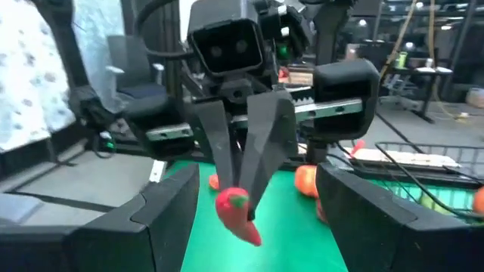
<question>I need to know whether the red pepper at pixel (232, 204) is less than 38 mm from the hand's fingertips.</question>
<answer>yep</answer>
